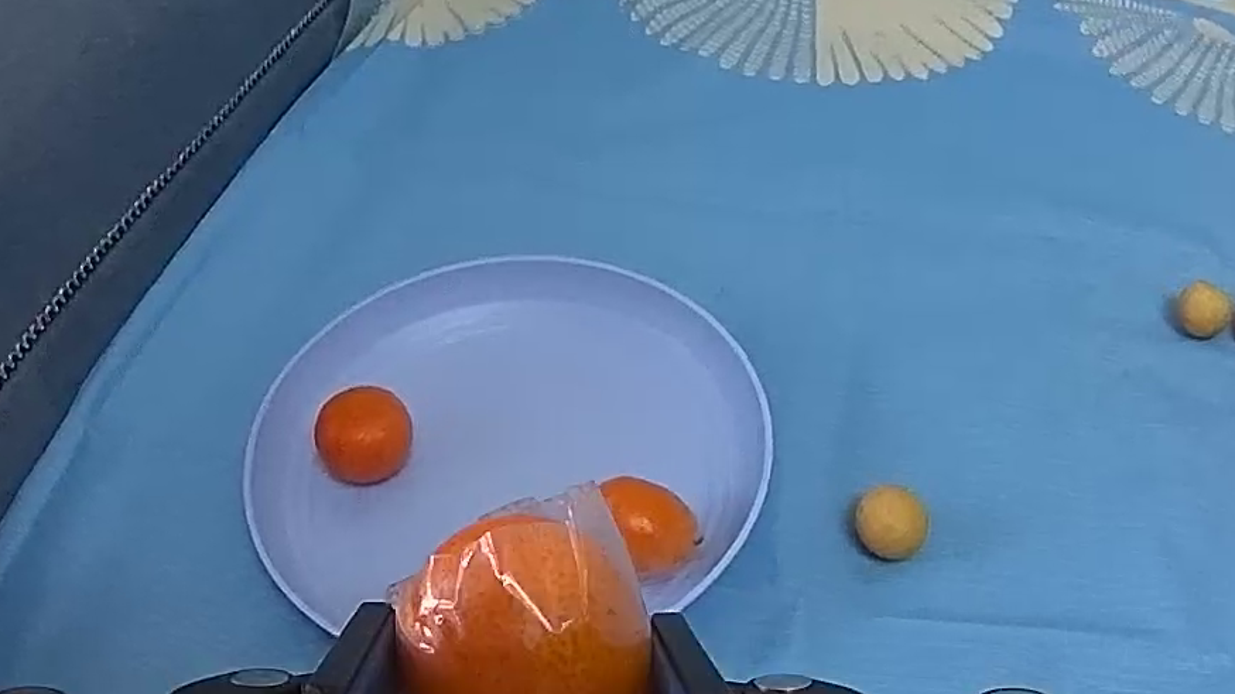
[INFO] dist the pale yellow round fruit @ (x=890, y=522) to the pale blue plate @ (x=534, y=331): 17.3 centimeters
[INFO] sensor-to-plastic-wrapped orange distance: 12.3 centimeters
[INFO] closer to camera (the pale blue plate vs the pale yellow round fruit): the pale yellow round fruit
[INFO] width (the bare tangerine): 3.9 centimeters
